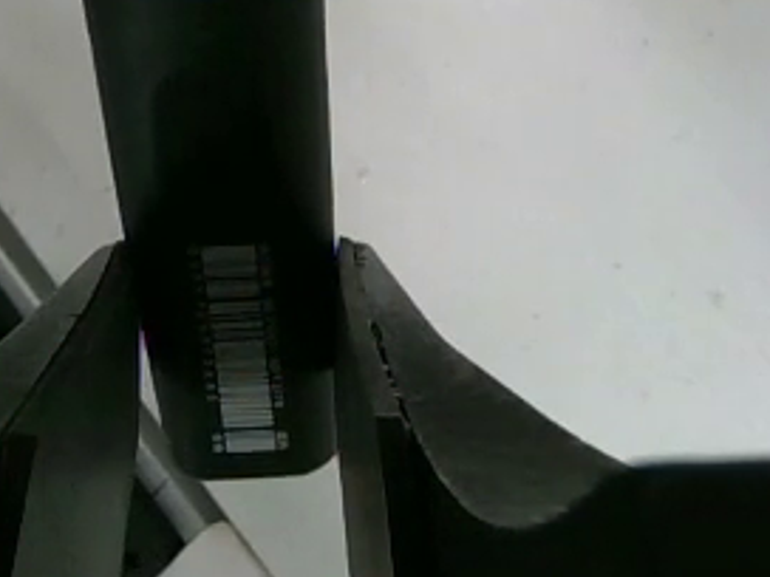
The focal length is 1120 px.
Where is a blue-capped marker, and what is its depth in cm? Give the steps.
Pixel: (210, 173)
Opposite edges: (118, 191), (329, 163)
Apparent span = sqrt((329 - 118)^2 + (191 - 163)^2) = 213 px
Actual span ≈ 2.5 cm
Distance = focal length * actual span / apparent span = 1120 * 2.5 / 213 = 13.1 cm
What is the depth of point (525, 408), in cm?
9.0
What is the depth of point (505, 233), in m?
0.340
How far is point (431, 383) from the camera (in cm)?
9.4
